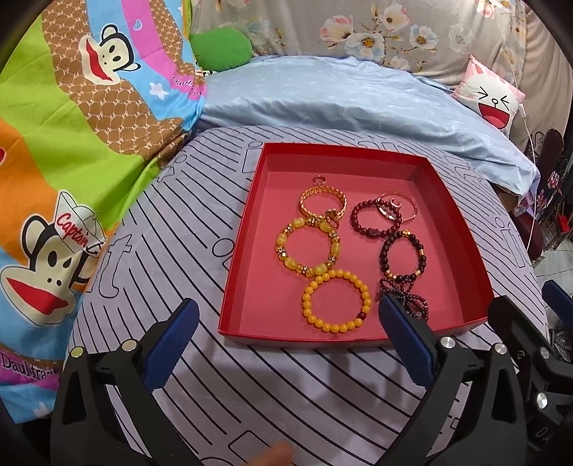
Q1. Tell me the distance from the viewpoint to the surface at [324, 89].
1) 514 millimetres
2) 296 millimetres
A1. 1) 514 millimetres

Q2. I need the actual distance from the surface at [413, 182] to the surface at [285, 62], not the on-screen one.
1) 941 millimetres
2) 533 millimetres
A2. 1) 941 millimetres

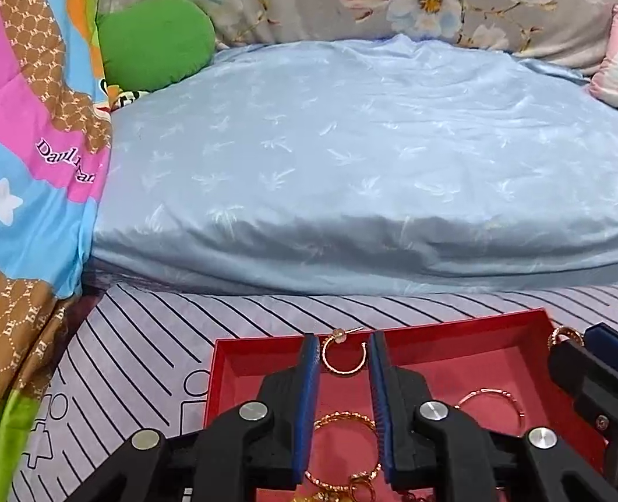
Q3. Tell me the distance from the viewpoint to the surface at [56, 417].
1) 230 millimetres
2) 838 millimetres
3) 121 millimetres
4) 439 millimetres
A3. 1) 230 millimetres

Q4. I need the actual distance from the surface at [575, 321] to the surface at [373, 155], not the on-screen one.
1) 464 millimetres
2) 1109 millimetres
3) 300 millimetres
4) 717 millimetres
A4. 3) 300 millimetres

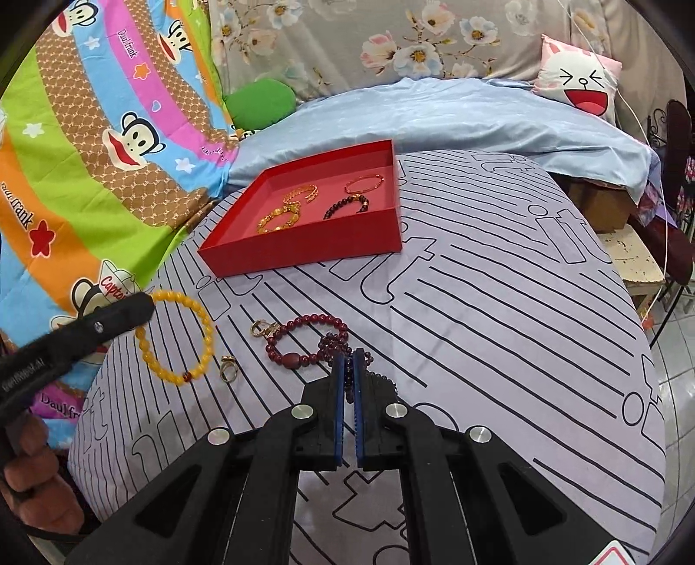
Q5. Tell me the distance from the viewpoint to the surface at [537, 397].
1) 135 millimetres
2) 66 millimetres
3) 94 millimetres
4) 193 millimetres
A5. 1) 135 millimetres

Q6. I need the actual distance from the surface at [507, 421] to the surface at [414, 146], not the on-screen one.
1) 1139 millimetres
2) 2482 millimetres
3) 522 millimetres
A6. 3) 522 millimetres

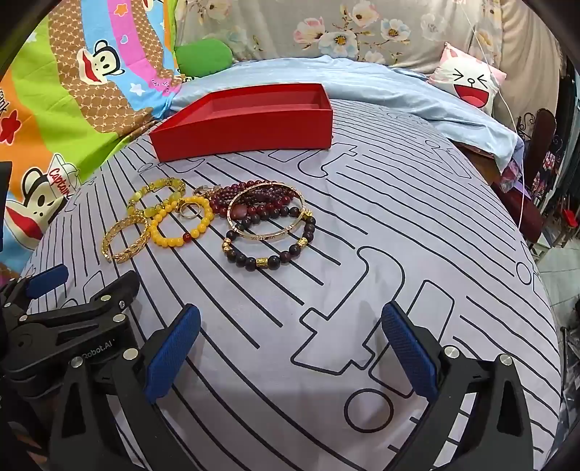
Q7. Tell me the distance from the viewpoint to the surface at [114, 292].
1) 161 millimetres
2) 103 millimetres
3) 66 millimetres
4) 42 millimetres
A7. 2) 103 millimetres

Q8. I need the actual distance from the surface at [272, 83] to the surface at [339, 221], not the on-screen one.
1) 1130 millimetres
2) 107 millimetres
3) 515 millimetres
4) 235 millimetres
A8. 3) 515 millimetres

